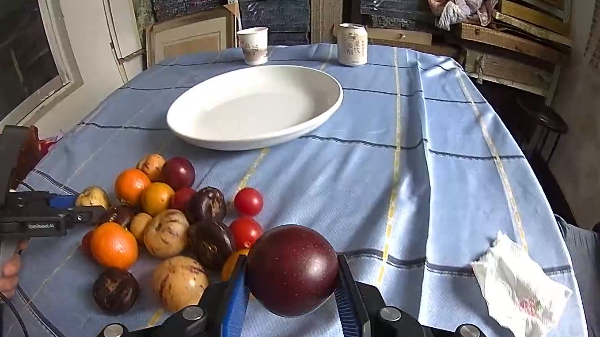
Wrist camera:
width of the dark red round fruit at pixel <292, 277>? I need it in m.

0.04

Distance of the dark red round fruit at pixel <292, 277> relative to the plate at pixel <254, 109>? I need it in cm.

34

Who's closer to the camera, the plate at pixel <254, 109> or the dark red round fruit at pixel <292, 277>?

dark red round fruit

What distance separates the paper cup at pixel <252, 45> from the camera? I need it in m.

0.55

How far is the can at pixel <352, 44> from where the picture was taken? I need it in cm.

49

